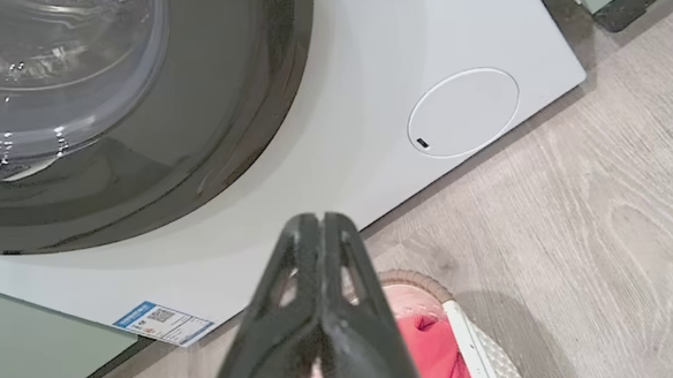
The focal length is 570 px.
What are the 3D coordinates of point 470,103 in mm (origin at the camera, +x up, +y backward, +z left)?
(83, -546, -128)

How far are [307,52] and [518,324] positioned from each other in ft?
1.028

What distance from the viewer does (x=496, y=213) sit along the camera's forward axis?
0.596m

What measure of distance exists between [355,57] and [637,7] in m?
0.288

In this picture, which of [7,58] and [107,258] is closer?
[7,58]

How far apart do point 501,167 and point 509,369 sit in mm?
255

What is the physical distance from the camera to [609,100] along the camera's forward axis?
568mm

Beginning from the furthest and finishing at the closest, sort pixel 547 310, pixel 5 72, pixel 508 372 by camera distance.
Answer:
pixel 547 310 > pixel 5 72 > pixel 508 372

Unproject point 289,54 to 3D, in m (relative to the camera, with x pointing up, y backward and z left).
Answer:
(0.100, -0.414, 0.035)

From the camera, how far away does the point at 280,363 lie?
77 mm

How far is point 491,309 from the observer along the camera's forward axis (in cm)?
55.5

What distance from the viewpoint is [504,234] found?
1.899 ft

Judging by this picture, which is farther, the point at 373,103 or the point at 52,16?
the point at 373,103

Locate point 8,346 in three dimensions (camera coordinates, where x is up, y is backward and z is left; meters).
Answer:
(-0.199, -0.716, 0.415)

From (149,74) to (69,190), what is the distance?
138 millimetres

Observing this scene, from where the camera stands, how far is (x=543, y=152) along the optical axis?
0.590m

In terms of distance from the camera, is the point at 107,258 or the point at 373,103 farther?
the point at 107,258

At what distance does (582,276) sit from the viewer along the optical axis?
1.688ft

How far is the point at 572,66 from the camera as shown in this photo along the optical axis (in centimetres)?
54.2

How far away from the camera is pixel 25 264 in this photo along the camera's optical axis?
58.2 cm

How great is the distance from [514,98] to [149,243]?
401mm

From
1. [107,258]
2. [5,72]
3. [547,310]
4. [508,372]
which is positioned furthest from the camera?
[107,258]

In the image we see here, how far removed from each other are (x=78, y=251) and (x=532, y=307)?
0.446m
